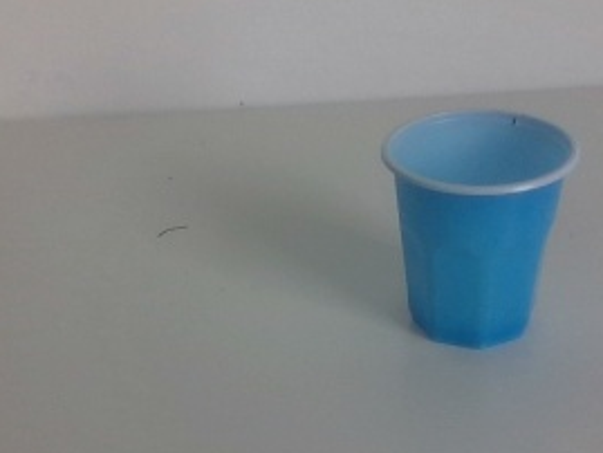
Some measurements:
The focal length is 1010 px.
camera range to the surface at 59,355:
0.421 m.
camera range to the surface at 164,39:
0.628 m.
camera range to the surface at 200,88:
0.643 m.
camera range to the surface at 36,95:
0.644 m.
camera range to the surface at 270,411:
0.379 m.
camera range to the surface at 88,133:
0.640 m.
